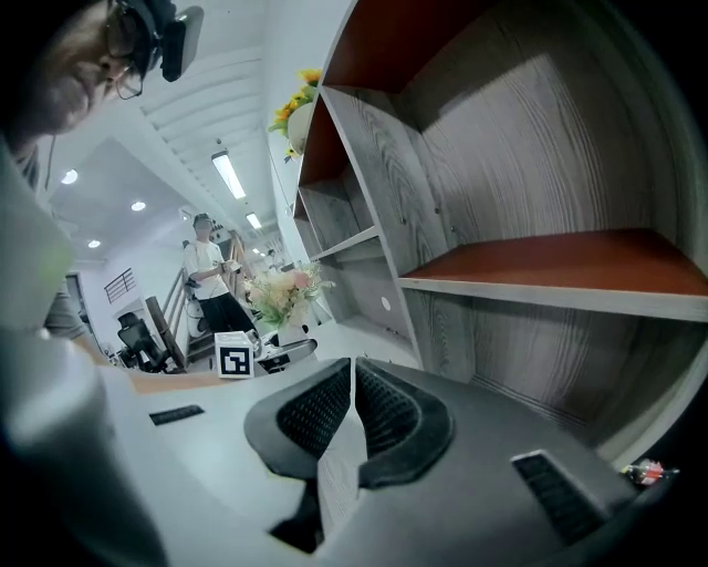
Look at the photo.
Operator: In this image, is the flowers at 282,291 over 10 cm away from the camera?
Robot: yes
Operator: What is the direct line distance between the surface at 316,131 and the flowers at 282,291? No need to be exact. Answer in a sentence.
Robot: The vector from the surface at 316,131 to the flowers at 282,291 has a length of 27 cm.
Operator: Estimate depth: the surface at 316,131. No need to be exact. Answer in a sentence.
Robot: The surface at 316,131 has a depth from the camera of 20 cm.
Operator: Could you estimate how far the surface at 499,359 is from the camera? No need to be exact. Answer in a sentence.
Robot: In this image, the depth of the surface at 499,359 is roughly 20 cm.
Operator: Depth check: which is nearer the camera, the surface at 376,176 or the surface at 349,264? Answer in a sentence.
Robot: Of the surface at 349,264 and the surface at 376,176, the one nearer the lens is the surface at 376,176.
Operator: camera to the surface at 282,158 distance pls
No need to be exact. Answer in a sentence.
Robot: From the viewpoint of this photo, the surface at 282,158 is 102 cm away.
